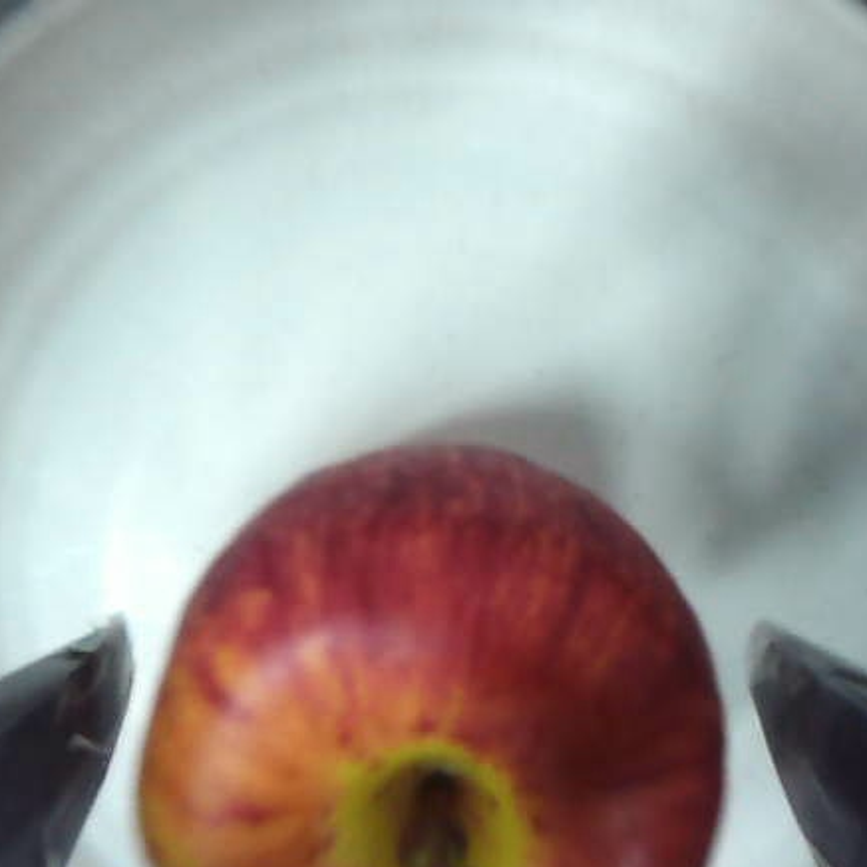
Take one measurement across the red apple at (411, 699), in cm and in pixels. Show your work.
Physical span ~ 6.0 cm
Endpoints: (158, 699), (718, 699)
Span in the image = 718 - 158 = 560 px
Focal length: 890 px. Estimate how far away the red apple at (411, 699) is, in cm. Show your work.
Depth = focal length * physical span / span in the image = 890 * 6.0 / 560 = 9.5 cm
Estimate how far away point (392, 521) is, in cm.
9.2
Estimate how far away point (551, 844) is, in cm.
9.1
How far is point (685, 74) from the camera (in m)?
0.130
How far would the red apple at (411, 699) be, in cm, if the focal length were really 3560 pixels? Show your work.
Depth = focal length * physical span / span in the image = 3560 * 6.0 / 560 = 38.1 cm
